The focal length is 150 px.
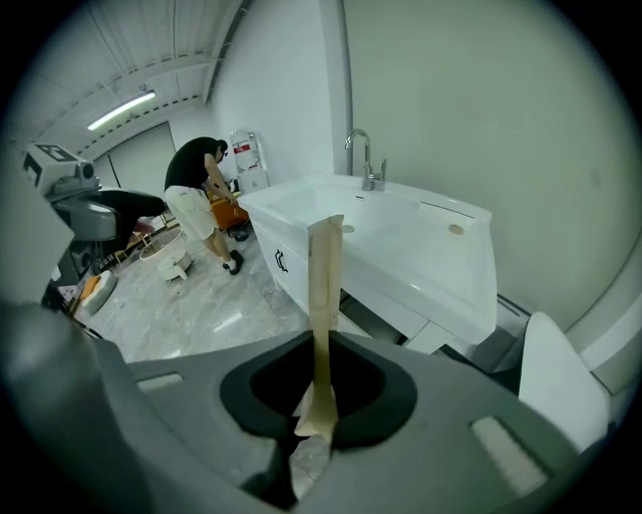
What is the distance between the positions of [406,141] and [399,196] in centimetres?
29.3

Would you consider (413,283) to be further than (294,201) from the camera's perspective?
No

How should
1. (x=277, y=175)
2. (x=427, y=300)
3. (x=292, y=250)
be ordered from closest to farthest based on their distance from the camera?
(x=427, y=300), (x=292, y=250), (x=277, y=175)

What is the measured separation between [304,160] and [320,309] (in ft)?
3.52

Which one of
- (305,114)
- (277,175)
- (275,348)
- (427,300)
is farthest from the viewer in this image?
(277,175)

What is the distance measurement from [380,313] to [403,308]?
0.235 ft

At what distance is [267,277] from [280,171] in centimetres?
95.9

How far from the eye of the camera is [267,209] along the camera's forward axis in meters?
0.51

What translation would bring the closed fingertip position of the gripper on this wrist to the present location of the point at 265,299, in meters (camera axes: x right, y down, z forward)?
(-0.431, 0.283, 1.018)

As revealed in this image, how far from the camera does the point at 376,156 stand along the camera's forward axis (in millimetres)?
694

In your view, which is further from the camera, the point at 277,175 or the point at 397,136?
the point at 277,175

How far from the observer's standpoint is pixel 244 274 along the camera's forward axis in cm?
135.5

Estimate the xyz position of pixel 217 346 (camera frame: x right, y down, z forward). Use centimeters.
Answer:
(-70.7, 61.3, 82.4)

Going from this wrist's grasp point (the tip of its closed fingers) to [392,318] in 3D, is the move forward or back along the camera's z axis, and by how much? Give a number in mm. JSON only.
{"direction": "forward", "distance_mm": 176}

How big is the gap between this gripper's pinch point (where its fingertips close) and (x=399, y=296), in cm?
18.9

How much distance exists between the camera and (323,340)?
9.8 cm

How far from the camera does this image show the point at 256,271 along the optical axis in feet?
4.51

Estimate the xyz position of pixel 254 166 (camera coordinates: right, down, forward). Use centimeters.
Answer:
(-70.2, -94.6, 138.0)

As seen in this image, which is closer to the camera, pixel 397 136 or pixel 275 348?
pixel 275 348

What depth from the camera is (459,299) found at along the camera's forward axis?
17.9cm

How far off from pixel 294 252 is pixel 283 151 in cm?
99.3

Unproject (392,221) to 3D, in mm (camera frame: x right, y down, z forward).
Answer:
(272, -135, 543)

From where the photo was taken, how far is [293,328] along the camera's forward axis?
935mm

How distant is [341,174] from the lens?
2.697 feet

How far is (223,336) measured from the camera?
34.76 inches

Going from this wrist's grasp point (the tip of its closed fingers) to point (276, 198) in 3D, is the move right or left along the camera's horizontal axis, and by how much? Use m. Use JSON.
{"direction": "left", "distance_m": 0.205}

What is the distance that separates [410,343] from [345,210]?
1.956 ft
